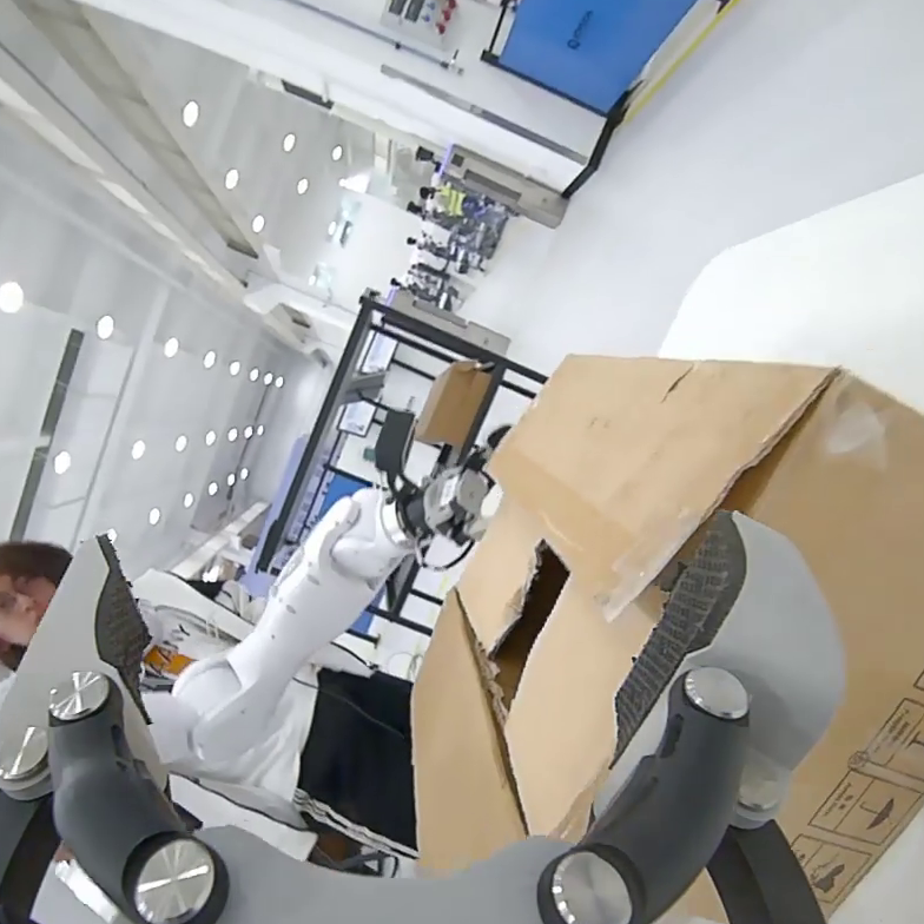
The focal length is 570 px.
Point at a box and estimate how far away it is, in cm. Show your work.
Position in the image: (456, 401)
Edge pixels: (439, 443), (471, 360)
Size in the image = √((471 − 439)² + (443 − 360)²) = 89 px
Actual size ≈ 21.9 cm
Depth = focal length × actual size ÷ size in the image = 570 × 21.9 ÷ 89 = 140.3 cm
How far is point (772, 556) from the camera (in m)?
0.09
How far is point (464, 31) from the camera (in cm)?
364.8
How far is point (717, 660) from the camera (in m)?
0.08
